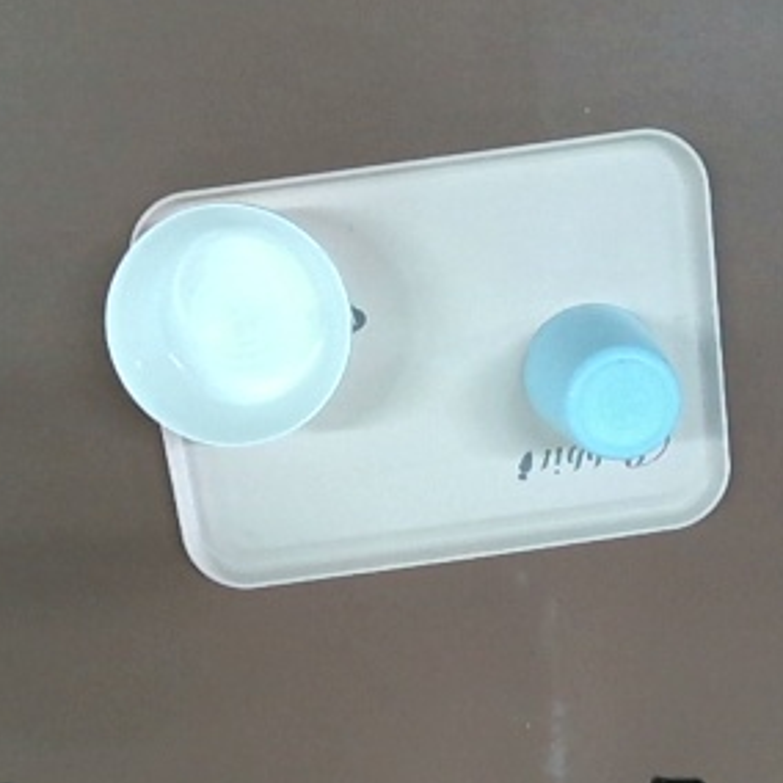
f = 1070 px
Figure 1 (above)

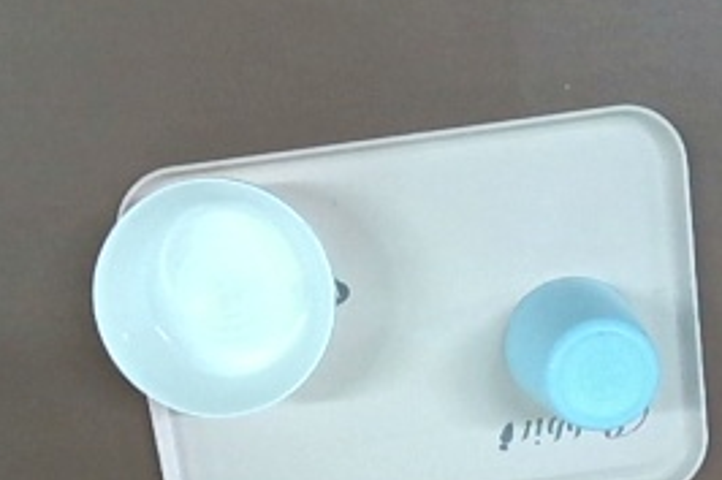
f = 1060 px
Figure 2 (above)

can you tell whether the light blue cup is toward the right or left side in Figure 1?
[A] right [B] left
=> A
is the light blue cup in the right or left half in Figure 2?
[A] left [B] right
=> B
